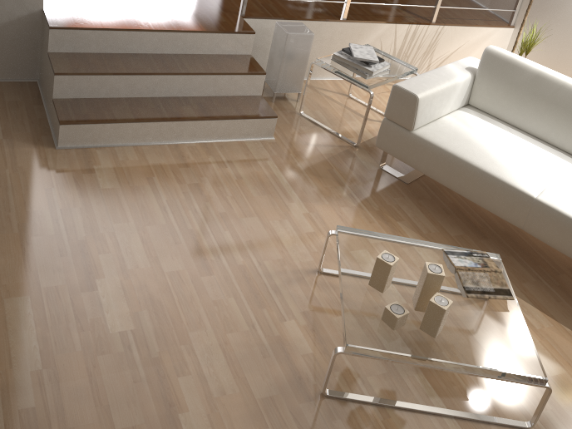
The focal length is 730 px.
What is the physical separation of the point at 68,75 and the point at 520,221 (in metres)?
2.38

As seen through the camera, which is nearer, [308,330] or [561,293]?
[308,330]

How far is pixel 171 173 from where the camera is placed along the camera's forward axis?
371 centimetres

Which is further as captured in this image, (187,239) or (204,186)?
(204,186)

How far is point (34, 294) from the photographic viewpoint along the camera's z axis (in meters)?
2.86

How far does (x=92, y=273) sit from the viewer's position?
3.01m

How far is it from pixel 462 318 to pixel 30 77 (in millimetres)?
2783

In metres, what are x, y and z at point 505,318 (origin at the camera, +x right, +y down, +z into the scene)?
(0.84, 0.39, 2.91)

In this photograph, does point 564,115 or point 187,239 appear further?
point 564,115

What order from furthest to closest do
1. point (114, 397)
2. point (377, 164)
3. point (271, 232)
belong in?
point (377, 164) > point (271, 232) > point (114, 397)

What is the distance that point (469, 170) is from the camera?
11.9ft

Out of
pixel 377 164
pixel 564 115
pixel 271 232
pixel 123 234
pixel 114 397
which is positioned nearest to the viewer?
pixel 114 397

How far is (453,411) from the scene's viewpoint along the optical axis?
281 centimetres

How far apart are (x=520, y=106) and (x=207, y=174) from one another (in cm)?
176

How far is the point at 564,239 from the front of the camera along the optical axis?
3443 millimetres

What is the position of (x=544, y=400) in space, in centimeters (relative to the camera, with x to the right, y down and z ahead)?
(92, 65, 275)

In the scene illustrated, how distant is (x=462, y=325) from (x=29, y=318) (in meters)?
1.60

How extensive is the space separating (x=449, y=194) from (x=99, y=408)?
7.58 ft

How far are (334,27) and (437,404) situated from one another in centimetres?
278

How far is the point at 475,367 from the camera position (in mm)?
2669

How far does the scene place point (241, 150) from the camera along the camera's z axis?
4028 mm

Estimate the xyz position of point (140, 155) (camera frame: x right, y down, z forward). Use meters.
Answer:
(-0.76, -0.31, 3.78)

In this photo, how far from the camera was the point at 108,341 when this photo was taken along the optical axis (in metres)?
2.75
